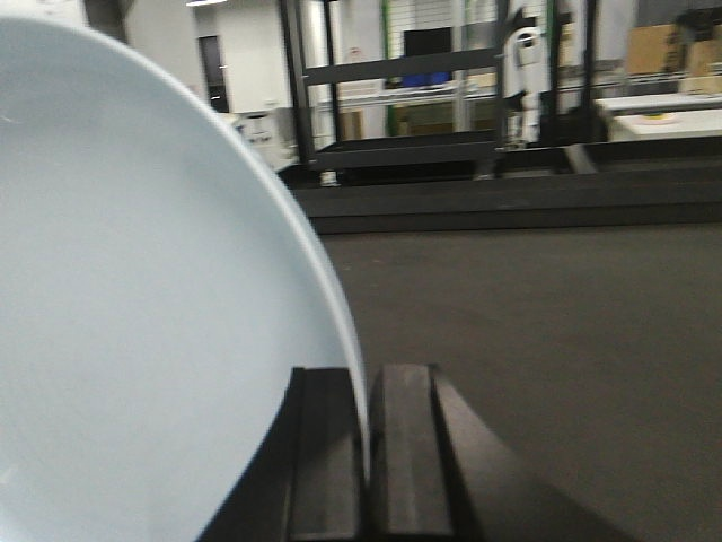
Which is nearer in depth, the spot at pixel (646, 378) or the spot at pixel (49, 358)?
the spot at pixel (49, 358)
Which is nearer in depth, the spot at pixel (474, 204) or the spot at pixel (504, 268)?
the spot at pixel (504, 268)
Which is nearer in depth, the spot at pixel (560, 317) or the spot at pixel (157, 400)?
the spot at pixel (157, 400)
